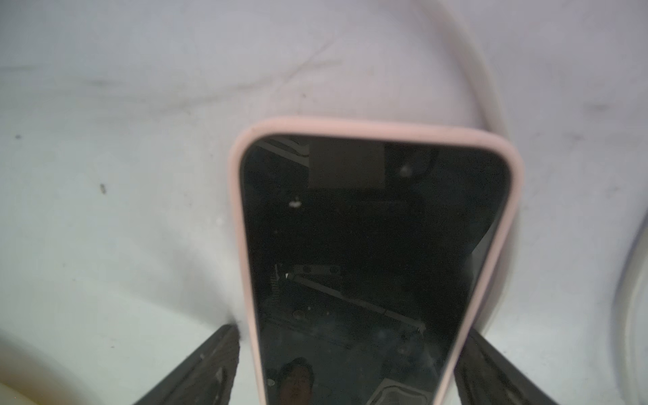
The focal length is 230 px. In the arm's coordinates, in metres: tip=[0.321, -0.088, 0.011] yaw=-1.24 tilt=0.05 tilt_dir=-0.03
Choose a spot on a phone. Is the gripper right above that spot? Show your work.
Phone: pixel (336, 242)
Where the gripper would land: (333, 331)
Gap right in the image ≈ 0.001 m
Gap up in the image ≈ 0.046 m
Image right, in the arm's axes = (cos(yaw), sin(yaw)) = (cos(-1.24), sin(-1.24)) = (0.325, -0.946)
Image up, in the arm's axes = (-sin(yaw), cos(yaw)) = (0.946, 0.325)
Move = gap right * image right + gap up * image up = 0.001 * (0.325, -0.946) + 0.046 * (0.946, 0.325) = (0.044, 0.014) m
Goal = tip + move = (0.321, -0.088) + (0.044, 0.014) = (0.365, -0.074) m
Length of the move = sqrt(0.044^2 + 0.014^2) = 0.046 m
Lined up (within 0.02 m)? 0.046 >= 0.02, so no
